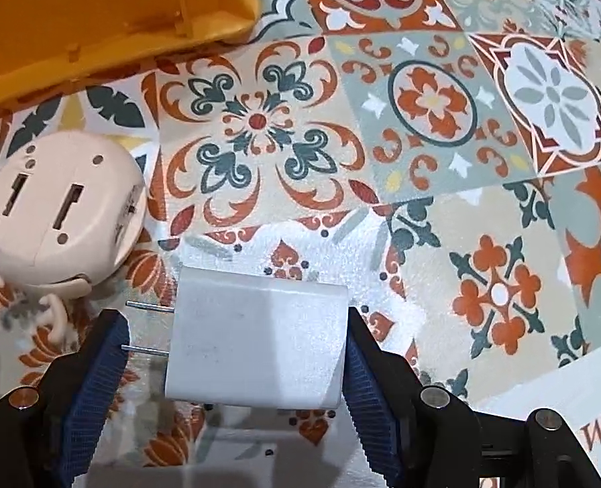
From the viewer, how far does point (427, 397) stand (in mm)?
81

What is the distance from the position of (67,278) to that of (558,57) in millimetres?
311

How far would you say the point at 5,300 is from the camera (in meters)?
0.149

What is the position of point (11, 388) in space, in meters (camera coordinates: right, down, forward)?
(-0.120, 0.066, 0.138)

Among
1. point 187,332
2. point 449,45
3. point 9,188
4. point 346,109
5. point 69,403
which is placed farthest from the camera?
point 449,45

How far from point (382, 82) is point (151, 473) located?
0.207 m

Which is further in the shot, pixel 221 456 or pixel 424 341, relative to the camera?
pixel 424 341

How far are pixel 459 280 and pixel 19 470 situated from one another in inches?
6.64

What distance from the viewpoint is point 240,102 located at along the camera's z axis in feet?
0.619

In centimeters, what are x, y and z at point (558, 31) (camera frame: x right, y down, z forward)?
(20.1, -14.8, 23.4)

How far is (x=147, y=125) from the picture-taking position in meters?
0.181

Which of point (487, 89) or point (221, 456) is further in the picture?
point (487, 89)

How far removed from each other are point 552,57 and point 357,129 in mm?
168

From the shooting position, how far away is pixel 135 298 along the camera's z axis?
0.157 m

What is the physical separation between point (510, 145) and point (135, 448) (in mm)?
225

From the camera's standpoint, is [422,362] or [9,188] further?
[422,362]

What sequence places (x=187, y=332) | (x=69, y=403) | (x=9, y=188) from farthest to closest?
(x=9, y=188) → (x=187, y=332) → (x=69, y=403)

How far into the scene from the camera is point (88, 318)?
0.152 meters

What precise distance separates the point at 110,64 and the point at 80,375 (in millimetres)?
157

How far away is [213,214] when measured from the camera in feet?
0.559

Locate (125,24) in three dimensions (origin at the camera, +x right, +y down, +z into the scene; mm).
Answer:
(-84, -109, 170)

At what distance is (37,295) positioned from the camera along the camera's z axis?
4.97 inches

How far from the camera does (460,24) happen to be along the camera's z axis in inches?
8.69
